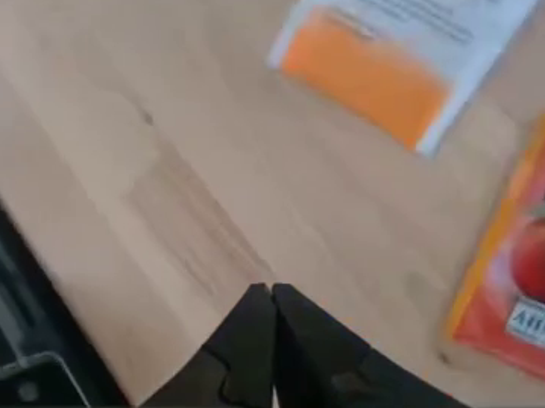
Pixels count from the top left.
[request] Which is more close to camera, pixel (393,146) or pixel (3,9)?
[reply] pixel (393,146)
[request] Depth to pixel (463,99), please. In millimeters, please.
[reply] 168 mm
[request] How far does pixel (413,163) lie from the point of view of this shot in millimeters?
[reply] 174 mm
